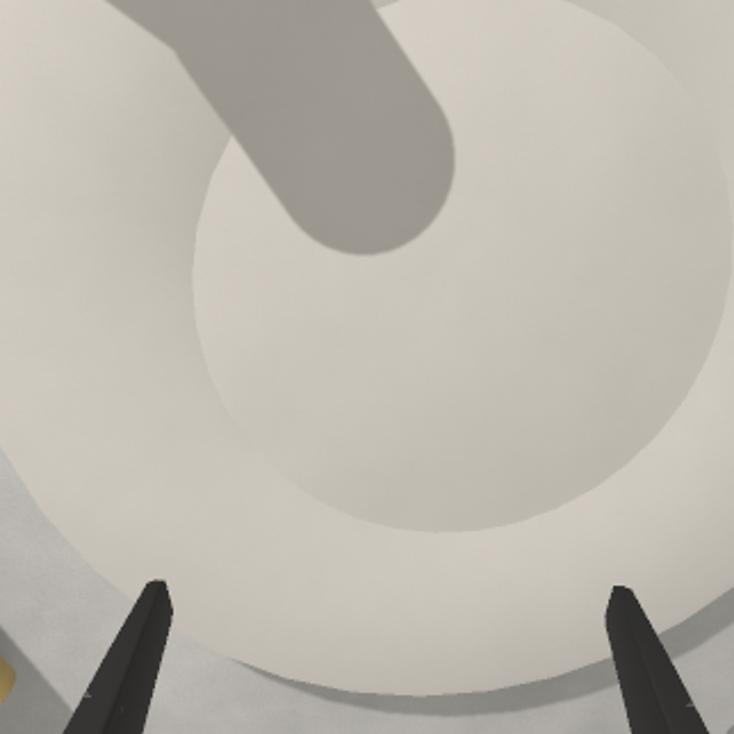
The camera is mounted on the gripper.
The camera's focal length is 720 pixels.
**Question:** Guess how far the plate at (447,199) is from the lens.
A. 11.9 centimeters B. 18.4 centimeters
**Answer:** B. 18.4 centimeters

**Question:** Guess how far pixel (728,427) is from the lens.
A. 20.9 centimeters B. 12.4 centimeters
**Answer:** A. 20.9 centimeters

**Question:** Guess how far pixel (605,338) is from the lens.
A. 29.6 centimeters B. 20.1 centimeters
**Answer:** B. 20.1 centimeters

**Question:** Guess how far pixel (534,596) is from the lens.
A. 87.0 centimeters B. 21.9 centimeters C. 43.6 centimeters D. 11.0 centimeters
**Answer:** B. 21.9 centimeters

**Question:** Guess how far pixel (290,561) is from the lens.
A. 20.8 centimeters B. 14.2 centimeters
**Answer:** A. 20.8 centimeters

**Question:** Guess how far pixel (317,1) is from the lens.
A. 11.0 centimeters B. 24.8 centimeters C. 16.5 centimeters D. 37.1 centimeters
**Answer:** C. 16.5 centimeters

